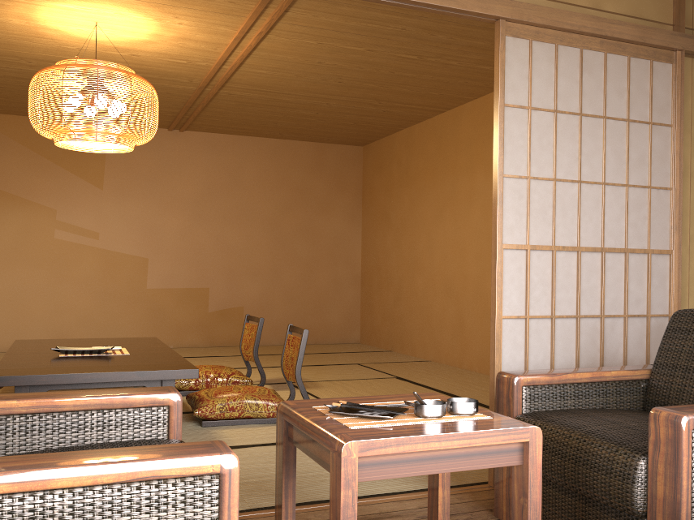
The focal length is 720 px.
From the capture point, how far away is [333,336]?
354 inches

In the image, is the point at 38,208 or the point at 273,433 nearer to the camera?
the point at 273,433

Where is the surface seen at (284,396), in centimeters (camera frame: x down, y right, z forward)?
(97, -44, 511)

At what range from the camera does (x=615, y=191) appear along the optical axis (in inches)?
173

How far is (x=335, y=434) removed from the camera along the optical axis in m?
1.67

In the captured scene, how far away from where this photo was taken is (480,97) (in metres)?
6.54

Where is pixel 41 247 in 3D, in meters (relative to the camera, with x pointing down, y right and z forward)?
(-0.13, -3.26, 7.82)

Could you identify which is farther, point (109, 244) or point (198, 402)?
point (109, 244)

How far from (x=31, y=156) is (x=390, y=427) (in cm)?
714

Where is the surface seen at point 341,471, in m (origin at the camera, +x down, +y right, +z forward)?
(0.47, -0.01, 1.59)

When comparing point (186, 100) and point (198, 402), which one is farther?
point (186, 100)

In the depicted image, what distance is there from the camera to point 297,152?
8859 millimetres

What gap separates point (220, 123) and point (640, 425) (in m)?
6.50

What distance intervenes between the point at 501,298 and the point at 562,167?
1616 mm

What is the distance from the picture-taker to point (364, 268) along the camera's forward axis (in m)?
9.04

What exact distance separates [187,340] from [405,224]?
2.85 m

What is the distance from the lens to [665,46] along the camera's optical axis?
3.26m

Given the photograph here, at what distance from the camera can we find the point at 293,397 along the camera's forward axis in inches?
183

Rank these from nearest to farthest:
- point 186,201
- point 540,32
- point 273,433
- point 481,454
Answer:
1. point 481,454
2. point 540,32
3. point 273,433
4. point 186,201

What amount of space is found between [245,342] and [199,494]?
4294mm

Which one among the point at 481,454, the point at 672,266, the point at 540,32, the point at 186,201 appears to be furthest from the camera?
the point at 186,201

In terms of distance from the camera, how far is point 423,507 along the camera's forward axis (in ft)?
8.79

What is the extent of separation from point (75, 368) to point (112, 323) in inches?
174
